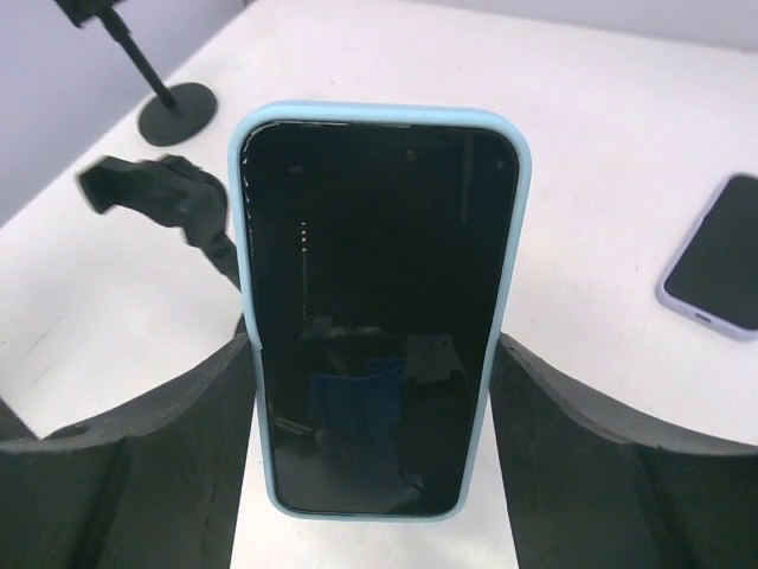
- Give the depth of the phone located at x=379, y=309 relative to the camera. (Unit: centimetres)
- 13.4 centimetres, roughly.
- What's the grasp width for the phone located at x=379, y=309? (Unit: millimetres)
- Around 75 millimetres across.
